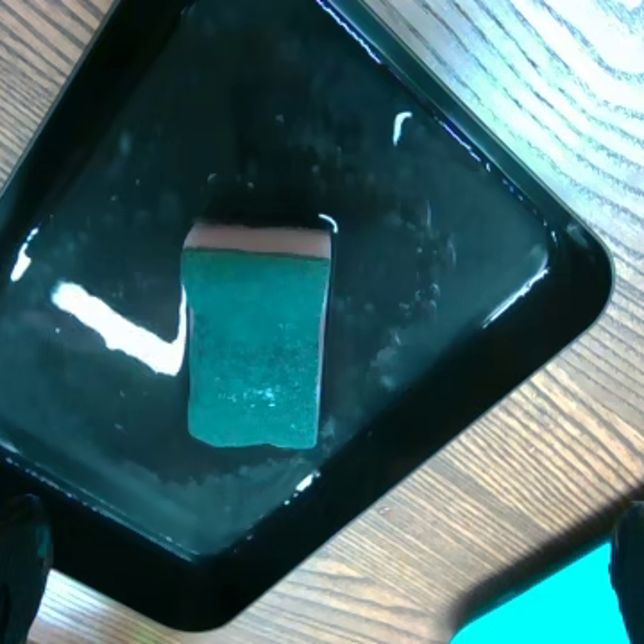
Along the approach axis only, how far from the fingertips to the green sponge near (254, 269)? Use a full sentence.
The fingertips would come level with the green sponge near (254, 269) after a forward move of 13 cm.
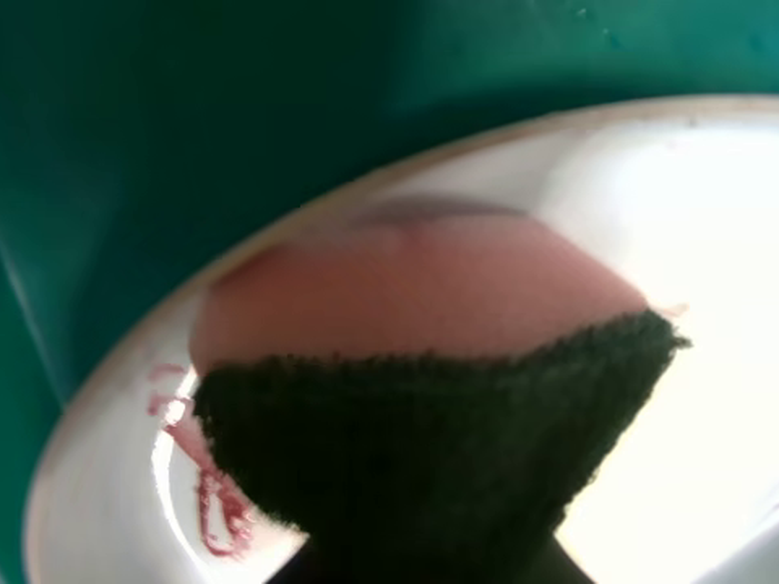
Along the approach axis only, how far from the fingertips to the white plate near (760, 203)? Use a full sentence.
The fingertips would come level with the white plate near (760, 203) after a forward move of 1 cm.
